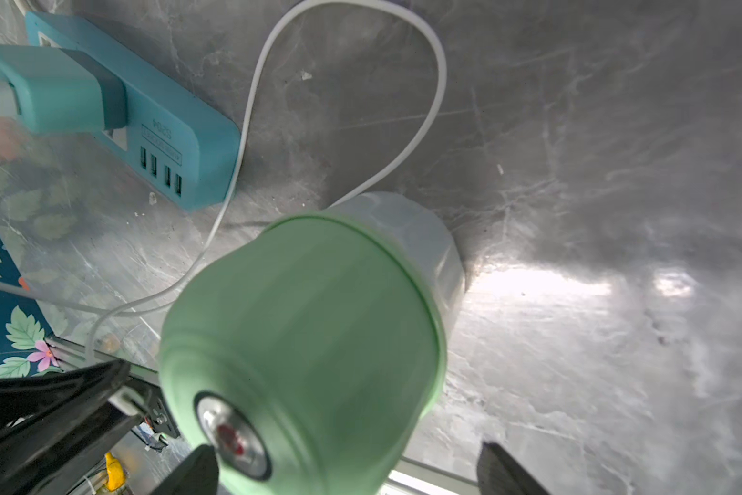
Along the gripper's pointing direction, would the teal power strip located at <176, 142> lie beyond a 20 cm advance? nope
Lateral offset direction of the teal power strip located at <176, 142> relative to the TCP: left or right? From what I can see, left.
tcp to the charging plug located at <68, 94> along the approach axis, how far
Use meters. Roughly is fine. Still 0.12 m.
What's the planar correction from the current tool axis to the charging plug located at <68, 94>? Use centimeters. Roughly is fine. Move 14 cm to the left and 9 cm up.
